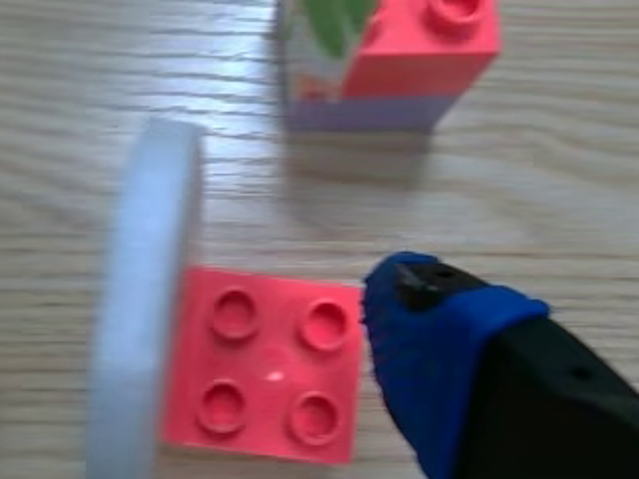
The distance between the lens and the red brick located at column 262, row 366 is 14cm.
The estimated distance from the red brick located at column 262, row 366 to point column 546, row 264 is 7cm.
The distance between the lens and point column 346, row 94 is 15cm.
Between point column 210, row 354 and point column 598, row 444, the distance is 7cm.
